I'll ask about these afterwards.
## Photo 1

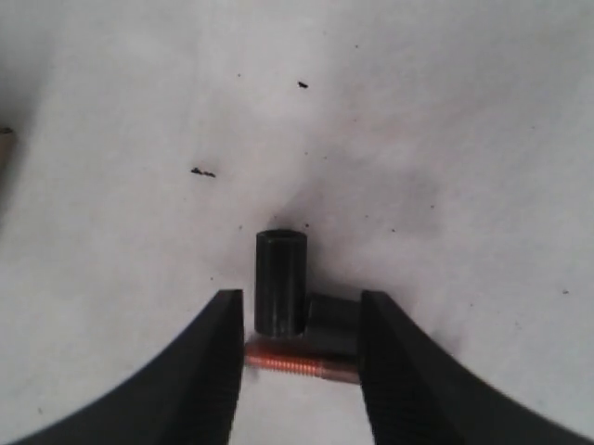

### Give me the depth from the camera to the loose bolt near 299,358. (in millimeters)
145 millimetres.

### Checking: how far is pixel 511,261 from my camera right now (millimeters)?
136 millimetres.

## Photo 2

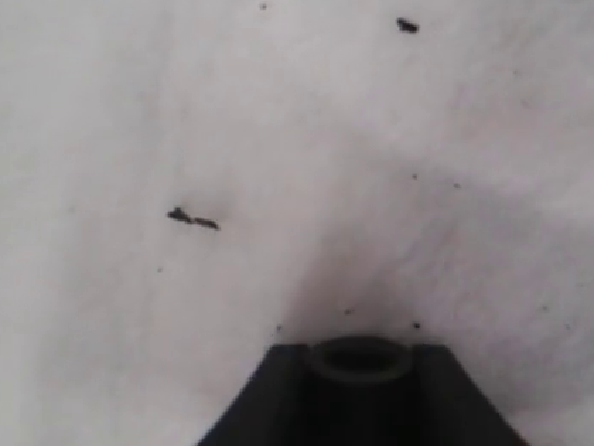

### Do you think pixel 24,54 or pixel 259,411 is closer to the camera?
Pixel 259,411.

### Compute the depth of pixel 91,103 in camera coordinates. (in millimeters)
117 millimetres.

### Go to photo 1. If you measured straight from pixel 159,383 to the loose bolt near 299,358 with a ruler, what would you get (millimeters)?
77 millimetres.

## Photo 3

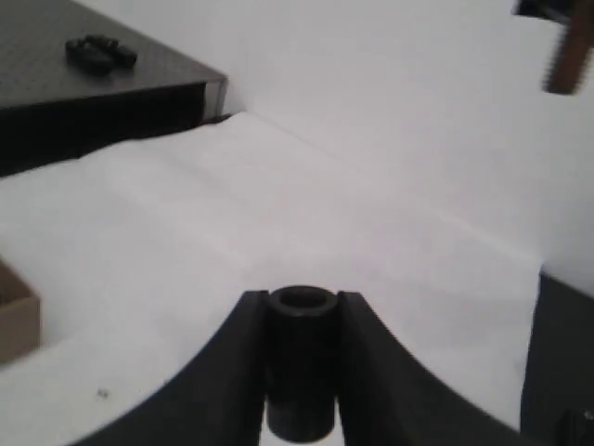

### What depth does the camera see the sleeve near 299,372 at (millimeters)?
104 millimetres.

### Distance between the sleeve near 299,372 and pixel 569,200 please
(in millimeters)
595 millimetres.

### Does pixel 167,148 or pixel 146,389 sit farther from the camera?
Pixel 167,148.

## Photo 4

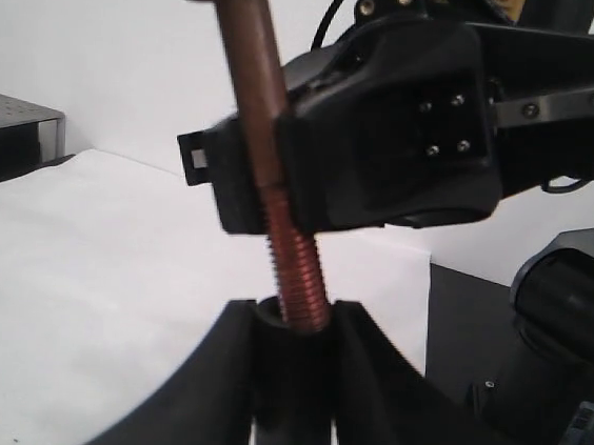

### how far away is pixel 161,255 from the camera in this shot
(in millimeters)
602 millimetres.

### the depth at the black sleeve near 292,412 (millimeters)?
108 millimetres.

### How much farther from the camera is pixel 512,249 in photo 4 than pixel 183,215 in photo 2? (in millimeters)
601 millimetres.

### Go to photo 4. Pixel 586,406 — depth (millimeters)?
436 millimetres.

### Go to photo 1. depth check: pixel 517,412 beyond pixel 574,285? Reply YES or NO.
NO.

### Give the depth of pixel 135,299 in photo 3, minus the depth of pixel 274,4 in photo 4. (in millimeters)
-213 millimetres.

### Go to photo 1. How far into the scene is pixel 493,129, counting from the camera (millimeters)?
137 millimetres.

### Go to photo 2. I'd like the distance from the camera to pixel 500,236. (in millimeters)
106 millimetres.

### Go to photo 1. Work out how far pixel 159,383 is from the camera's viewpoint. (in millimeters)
74 millimetres.

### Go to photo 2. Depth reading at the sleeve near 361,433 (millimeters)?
101 millimetres.

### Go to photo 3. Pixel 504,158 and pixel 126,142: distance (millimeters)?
528 millimetres.

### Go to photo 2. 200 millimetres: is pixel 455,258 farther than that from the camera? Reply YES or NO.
NO.

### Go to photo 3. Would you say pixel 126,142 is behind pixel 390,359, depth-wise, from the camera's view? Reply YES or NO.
YES.

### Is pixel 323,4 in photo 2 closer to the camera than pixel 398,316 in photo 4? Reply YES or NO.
YES.

